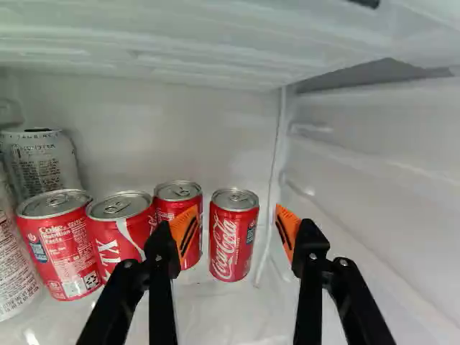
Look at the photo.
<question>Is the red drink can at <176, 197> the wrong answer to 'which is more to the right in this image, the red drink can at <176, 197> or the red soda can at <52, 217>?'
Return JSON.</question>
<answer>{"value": "no"}</answer>
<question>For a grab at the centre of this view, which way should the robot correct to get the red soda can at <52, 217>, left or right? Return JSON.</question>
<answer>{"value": "left"}</answer>
